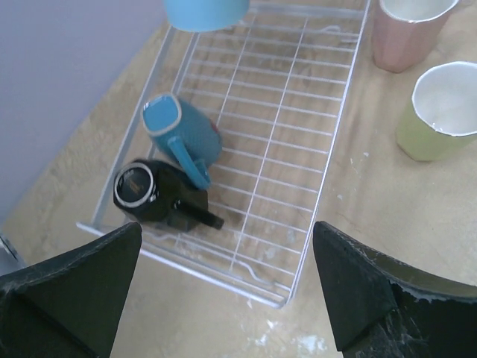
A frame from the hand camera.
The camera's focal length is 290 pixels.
[request] If the camera turned toward the yellow-green mug at [448, 100] and badly overshot, from which edge of the view would the yellow-green mug at [448, 100] leave, left or right?
[reply] Left
[request] If this photo were printed across a two-page spread, which page would the black mug at [154, 193] be on, left or right?
[reply] Left
[request] If I exchange the positions of the yellow-green mug at [448, 100] and the black mug at [154, 193], which way does the yellow-green mug at [448, 100] travel in this photo, right or left?
[reply] Left
[request] With a dark bar growing down from the image's top, would the light blue cup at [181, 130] stay uncovered longer than the black mug at [154, 193]?
[reply] No
[request] If a gradient fades the image to black at its bottom edge, which of the light blue cup or the black mug at [154, 193] would be dimmed more?
[reply] The black mug
